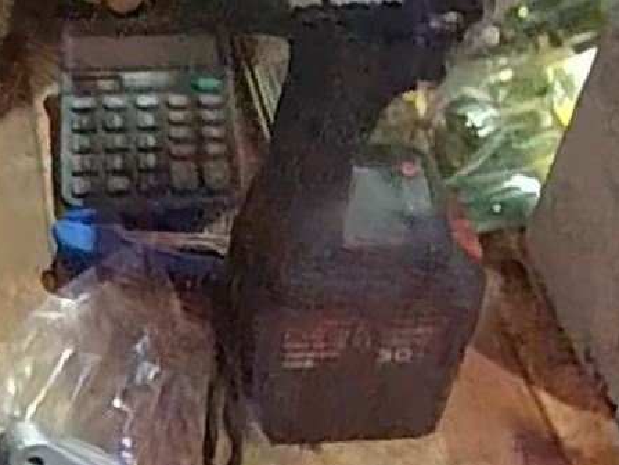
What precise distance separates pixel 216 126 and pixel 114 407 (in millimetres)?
238

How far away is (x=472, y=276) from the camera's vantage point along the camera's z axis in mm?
495

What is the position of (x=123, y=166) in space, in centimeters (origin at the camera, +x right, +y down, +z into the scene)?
(-12.2, -4.3, 69.5)

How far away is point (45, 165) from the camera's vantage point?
0.714 m

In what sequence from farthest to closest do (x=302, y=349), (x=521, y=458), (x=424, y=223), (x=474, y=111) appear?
(x=474, y=111) → (x=521, y=458) → (x=302, y=349) → (x=424, y=223)

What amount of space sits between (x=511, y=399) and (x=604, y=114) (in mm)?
168

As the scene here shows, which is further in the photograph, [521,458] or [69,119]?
[69,119]

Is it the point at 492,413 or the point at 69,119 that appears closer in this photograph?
the point at 492,413

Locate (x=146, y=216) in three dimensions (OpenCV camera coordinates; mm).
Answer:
(-103, -10, 668)

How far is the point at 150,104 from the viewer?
0.718 meters

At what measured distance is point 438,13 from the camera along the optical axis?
37.2cm

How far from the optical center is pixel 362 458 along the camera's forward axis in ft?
1.921

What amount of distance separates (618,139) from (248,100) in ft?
0.860

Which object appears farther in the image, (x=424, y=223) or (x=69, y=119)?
(x=69, y=119)

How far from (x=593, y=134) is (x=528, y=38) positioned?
0.223 feet

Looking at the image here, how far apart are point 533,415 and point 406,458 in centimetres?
7.9

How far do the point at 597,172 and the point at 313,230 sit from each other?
0.198 meters

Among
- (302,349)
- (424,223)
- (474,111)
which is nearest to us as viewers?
(424,223)

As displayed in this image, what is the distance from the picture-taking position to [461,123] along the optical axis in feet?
2.239

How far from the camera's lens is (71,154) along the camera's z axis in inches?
27.35

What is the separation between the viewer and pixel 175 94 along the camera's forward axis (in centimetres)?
72.7

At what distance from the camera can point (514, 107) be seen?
2.360 feet

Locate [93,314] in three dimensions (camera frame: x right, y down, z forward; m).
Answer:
(-0.120, 0.046, 0.589)
